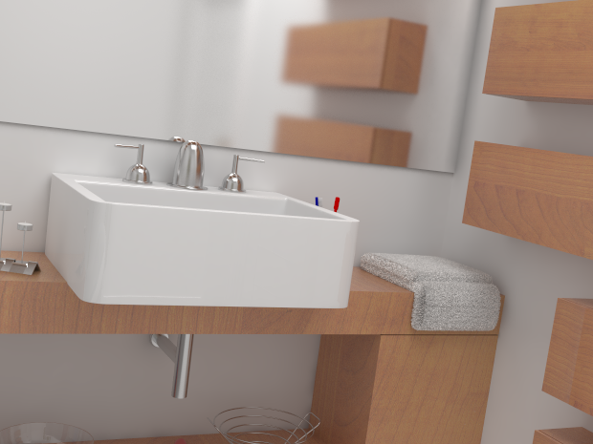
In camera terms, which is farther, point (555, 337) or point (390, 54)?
point (390, 54)

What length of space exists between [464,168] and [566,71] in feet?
2.22

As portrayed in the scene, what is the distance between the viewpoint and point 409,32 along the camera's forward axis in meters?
2.64

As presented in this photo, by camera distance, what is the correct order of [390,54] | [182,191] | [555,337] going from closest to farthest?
[555,337] < [182,191] < [390,54]

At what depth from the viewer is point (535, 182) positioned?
221cm

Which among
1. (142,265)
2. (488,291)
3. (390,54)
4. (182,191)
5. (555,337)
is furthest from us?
(390,54)

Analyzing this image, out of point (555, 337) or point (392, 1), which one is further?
point (392, 1)

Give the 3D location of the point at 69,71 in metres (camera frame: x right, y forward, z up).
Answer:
(-0.59, 2.25, 0.39)

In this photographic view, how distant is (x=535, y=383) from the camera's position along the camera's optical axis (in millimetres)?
2385

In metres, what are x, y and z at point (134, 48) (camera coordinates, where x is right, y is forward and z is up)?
(-0.43, 2.30, 0.47)

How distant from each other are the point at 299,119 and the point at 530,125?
0.68m

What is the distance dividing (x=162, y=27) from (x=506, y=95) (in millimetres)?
975

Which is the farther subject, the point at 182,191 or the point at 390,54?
the point at 390,54

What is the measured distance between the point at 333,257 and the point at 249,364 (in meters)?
0.71

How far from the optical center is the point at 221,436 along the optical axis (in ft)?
8.45

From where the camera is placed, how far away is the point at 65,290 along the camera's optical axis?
6.50ft

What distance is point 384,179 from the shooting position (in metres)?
2.70

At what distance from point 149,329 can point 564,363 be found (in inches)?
40.3

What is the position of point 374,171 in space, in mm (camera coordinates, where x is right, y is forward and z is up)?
(248, 2683, 161)

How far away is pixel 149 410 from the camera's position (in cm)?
250

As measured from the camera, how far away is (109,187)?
2.21m

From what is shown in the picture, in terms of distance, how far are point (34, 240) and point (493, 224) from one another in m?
1.24

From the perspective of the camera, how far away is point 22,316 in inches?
76.8
